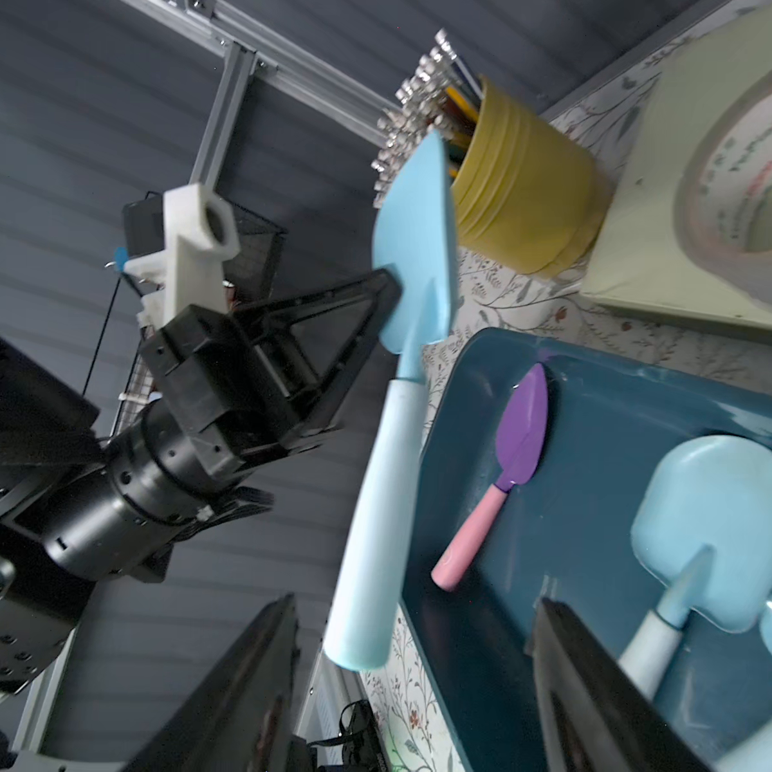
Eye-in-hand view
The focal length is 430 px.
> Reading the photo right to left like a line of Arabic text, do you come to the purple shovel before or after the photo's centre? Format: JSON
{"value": "before"}
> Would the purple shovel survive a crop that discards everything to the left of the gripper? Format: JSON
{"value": "yes"}
